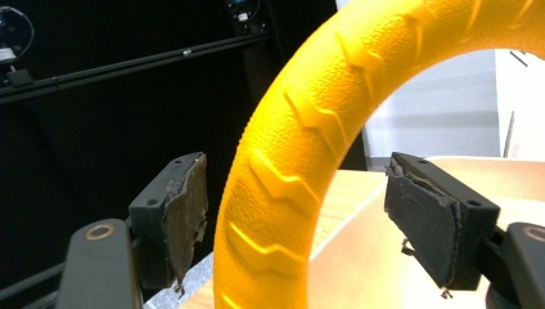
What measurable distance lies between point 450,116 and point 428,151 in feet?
0.791

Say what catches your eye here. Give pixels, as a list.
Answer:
- ring (302,169)

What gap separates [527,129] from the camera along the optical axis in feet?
5.419

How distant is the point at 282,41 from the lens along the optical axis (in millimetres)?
1387

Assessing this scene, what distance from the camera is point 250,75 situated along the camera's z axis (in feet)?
4.589

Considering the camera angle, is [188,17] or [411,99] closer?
[188,17]

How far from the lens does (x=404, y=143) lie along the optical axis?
67.49 inches

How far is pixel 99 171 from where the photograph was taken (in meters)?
1.007

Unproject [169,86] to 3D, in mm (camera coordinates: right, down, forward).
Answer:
(-416, -272, 1127)

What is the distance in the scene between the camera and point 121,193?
1.062 m

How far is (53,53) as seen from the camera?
2.820ft

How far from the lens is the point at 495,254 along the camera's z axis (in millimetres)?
64

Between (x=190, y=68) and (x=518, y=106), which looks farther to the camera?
(x=518, y=106)

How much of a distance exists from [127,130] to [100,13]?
407 mm

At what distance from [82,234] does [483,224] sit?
0.096 metres

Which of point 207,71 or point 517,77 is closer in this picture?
point 207,71

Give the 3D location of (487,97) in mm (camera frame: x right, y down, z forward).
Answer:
(1062, -280, 1364)

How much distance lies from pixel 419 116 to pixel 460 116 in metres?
0.199
